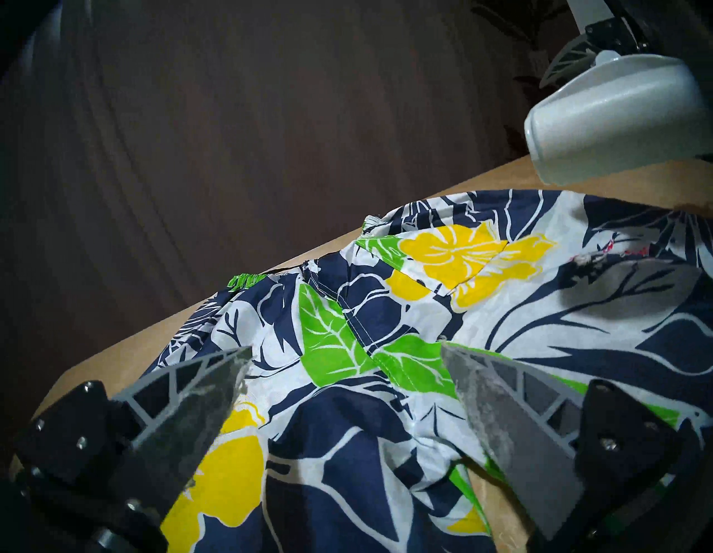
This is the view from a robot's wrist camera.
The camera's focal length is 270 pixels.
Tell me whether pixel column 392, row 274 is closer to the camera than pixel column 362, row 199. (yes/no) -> yes
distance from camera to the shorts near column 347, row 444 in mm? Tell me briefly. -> Somewhere near 100 mm.
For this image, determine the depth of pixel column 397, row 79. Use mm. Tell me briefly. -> Roughly 1037 mm.
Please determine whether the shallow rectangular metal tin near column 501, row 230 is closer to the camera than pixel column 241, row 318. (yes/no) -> I can't see the shallow rectangular metal tin here.
